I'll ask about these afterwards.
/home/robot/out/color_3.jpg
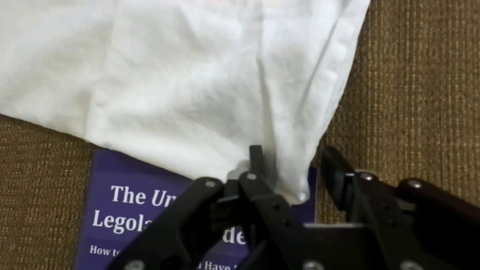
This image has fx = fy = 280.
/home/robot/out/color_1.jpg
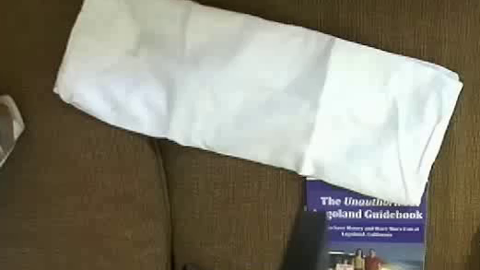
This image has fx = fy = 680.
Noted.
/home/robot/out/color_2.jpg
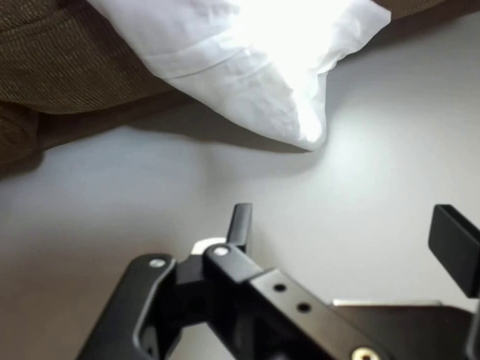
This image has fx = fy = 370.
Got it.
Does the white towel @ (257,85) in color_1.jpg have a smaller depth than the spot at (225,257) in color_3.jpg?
No.
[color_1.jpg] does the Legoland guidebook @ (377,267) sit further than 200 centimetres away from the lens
No.
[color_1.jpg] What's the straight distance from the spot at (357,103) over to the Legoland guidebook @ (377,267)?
22.8 centimetres.
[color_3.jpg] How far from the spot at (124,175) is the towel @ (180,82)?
7.4 centimetres.
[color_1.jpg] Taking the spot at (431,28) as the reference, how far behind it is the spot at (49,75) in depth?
13.3 centimetres.
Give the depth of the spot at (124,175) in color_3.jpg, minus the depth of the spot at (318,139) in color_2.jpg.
-17.2 centimetres.
